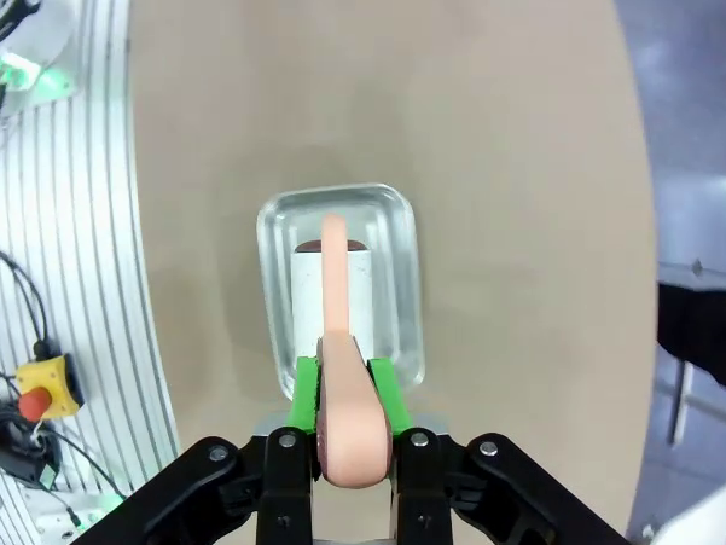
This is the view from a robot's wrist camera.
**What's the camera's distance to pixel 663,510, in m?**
1.502 metres

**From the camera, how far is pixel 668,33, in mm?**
1437 millimetres

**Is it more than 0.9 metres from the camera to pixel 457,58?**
no

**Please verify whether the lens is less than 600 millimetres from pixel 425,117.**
yes

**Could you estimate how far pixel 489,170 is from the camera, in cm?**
42.8 centimetres

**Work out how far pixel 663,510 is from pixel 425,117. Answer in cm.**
217.5 centimetres

